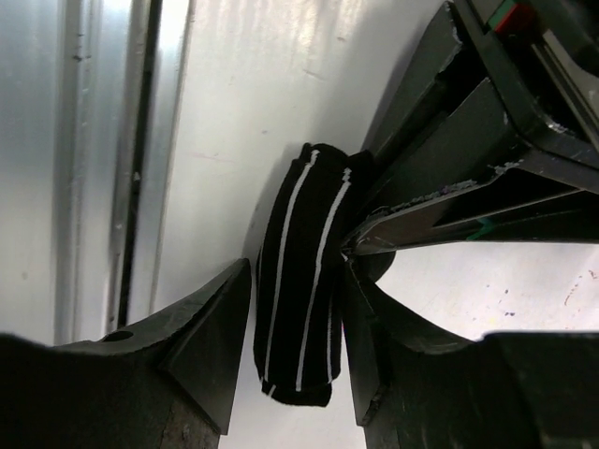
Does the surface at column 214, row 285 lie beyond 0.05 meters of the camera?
yep

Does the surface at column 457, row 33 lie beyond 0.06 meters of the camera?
yep

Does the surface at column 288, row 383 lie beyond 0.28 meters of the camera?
nope

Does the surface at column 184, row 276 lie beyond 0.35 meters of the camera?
nope

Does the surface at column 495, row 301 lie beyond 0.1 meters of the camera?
yep

